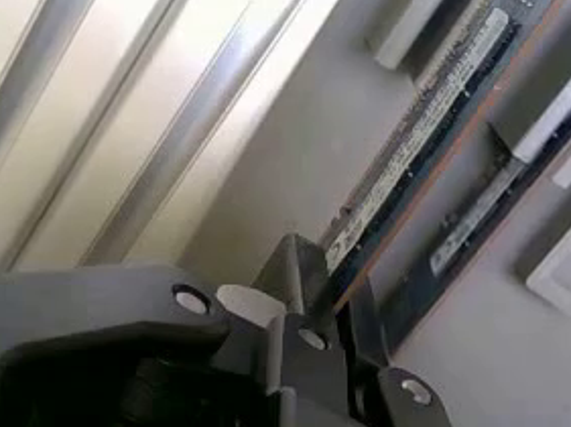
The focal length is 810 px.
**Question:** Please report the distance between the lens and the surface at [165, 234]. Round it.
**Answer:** 21 centimeters

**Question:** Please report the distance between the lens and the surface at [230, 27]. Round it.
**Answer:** 19 centimeters

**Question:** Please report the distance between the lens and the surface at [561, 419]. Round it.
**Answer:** 22 centimeters

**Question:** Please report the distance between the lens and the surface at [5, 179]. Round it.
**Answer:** 21 centimeters

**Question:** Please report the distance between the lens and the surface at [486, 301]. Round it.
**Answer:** 21 centimeters

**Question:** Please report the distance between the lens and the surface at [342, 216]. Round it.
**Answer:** 15 centimeters

